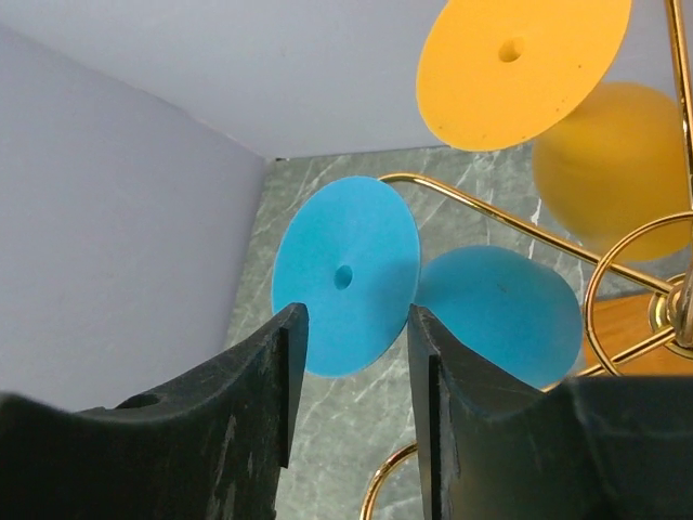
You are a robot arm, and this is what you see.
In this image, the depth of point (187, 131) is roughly 76 cm.
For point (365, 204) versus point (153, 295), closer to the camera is point (365, 204).
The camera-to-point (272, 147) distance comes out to 81 cm.
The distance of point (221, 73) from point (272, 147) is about 23 cm.
